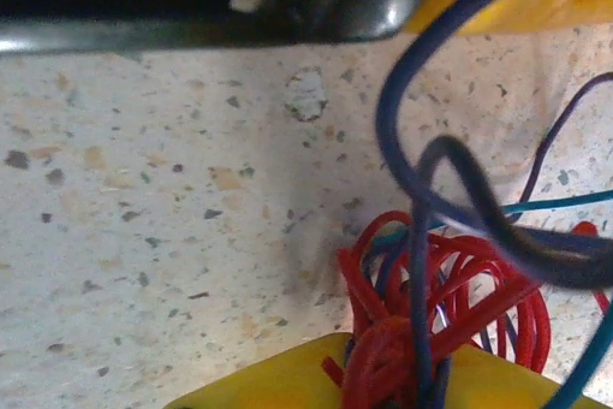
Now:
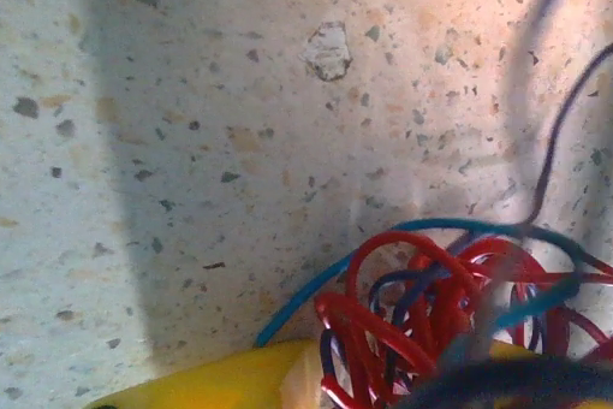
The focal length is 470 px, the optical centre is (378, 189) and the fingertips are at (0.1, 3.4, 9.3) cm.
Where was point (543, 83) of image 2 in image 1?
[512, 113]
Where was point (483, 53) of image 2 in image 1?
[453, 88]
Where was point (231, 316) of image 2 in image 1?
[215, 341]
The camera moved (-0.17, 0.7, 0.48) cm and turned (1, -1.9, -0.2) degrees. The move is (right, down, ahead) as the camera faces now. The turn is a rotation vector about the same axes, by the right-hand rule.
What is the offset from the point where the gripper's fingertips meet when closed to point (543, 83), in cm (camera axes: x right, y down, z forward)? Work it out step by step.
Same point in image 1: (512, 113)
Lens distortion: small
Corrected for the turn = (512, 113) rotated by (-1, 1.9, 0.2) degrees = (529, 121)
Parallax in y = 121 - 83 = 38 px
Pixels from centre = 121 - 189 = -68 px
Depth = (focal length * move down - pixels from centre * move ahead) / parallax = (470 * 0.7 - (-68) * 0.48) / 38 = (329 - (-32.64)) / 38 = 361.64 / 38 = 9.5 cm
Right of the camera = (x - centre x) * depth / focal length = (543 - 378) * 9.5 / 470 = 3.3 cm
Down from the camera = (y - centre y) * depth / focal length = (83 - 189) * 9.5 / 470 = -2.1 cm
From the fingertips = (right, down, depth) - fingertips = (3.3, -2.1, 9.5) - (0.1, 3.4, 9.3) = (3.2, -5.5, 0.2) cm
Would the fingertips close on that exact spot? no
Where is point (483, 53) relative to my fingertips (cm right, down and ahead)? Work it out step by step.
Same point in image 1: (453, 88)
Lens distortion: small
Corrected for the turn = (453, 88) rotated by (-1, 1.9, 0.2) degrees = (469, 96)
Parallax in y = 96 - 53 = 43 px
Pixels from centre = 96 - 189 = -93 px
Depth = (focal length * move down - pixels from centre * move ahead) / parallax = (470 * 0.7 - (-93) * 0.48) / 43 = (329 - (-44.64)) / 43 = 373.64 / 43 = 8.7 cm
Right of the camera = (x - centre x) * depth / focal length = (483 - 378) * 8.7 / 470 = 1.9 cm
Down from the camera = (y - centre y) * depth / focal length = (53 - 189) * 8.7 / 470 = -2.5 cm
From the fingertips = (right, down, depth) - fingertips = (1.9, -2.5, 8.7) - (0.1, 3.4, 9.3) = (1.8, -5.9, -0.6) cm
Would the fingertips close on that exact spot? no
